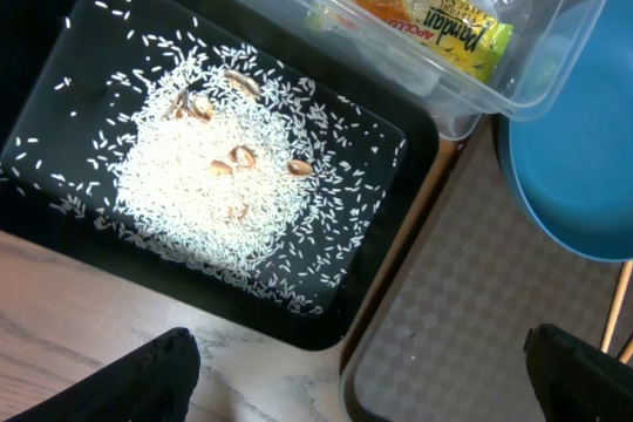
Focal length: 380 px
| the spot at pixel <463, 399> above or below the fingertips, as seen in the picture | below |
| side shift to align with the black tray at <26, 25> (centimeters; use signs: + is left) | 20.4 |
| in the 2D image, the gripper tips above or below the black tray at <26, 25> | below |
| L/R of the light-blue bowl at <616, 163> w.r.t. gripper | right |
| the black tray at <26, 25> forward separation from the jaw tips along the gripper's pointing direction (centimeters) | 18.8 |
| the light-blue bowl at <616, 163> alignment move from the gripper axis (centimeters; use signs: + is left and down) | [-23.2, 3.8] |
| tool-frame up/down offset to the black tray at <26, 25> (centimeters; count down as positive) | -7.3 |
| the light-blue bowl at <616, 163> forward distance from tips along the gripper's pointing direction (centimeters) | 25.5 |
